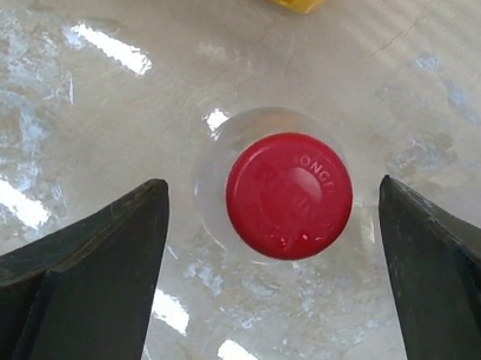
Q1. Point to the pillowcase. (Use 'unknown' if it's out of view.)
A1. unknown

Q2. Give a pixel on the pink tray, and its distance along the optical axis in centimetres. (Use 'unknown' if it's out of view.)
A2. unknown

